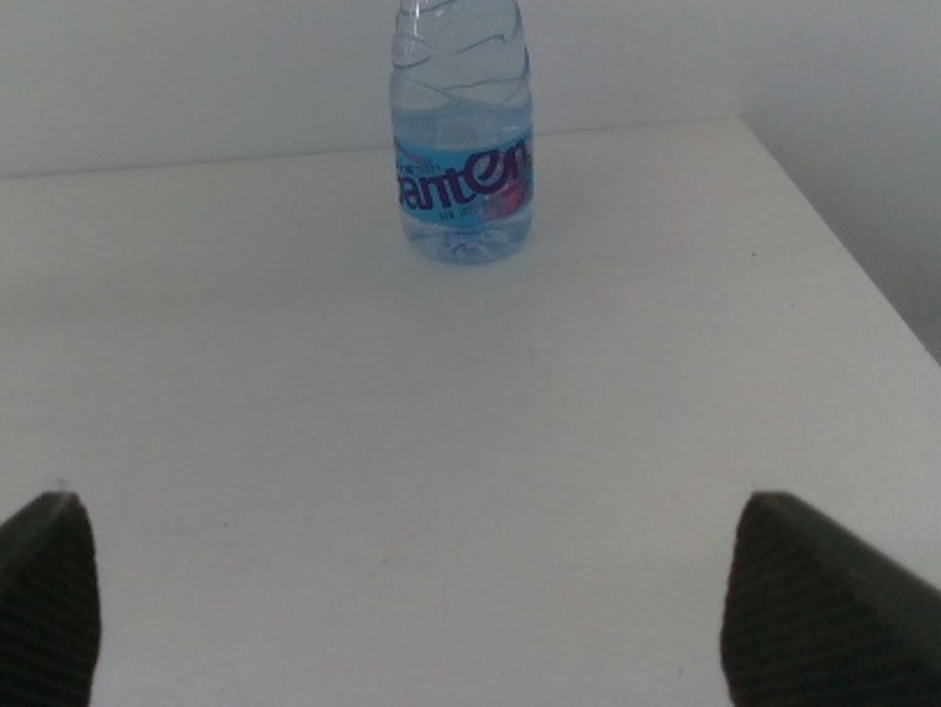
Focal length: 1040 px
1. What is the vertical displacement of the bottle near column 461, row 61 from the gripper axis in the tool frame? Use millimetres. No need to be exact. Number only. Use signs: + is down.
-9
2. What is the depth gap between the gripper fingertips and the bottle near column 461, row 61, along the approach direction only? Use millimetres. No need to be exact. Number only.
352
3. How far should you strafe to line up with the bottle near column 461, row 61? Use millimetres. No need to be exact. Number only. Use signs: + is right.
37
